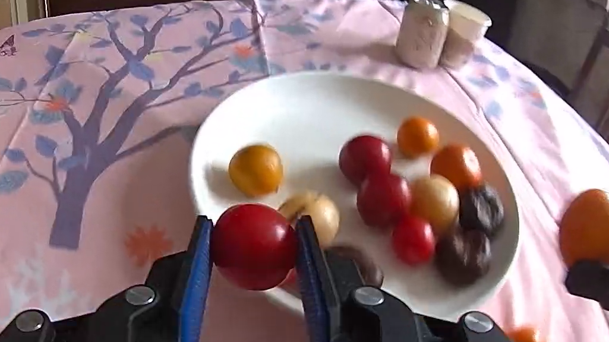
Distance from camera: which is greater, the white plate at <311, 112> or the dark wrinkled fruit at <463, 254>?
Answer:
white plate
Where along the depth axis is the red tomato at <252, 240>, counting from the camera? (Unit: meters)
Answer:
0.113
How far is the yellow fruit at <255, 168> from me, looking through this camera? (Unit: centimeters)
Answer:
24.4
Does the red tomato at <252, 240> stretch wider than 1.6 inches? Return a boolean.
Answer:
False
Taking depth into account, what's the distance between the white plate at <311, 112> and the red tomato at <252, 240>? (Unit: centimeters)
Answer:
23.6
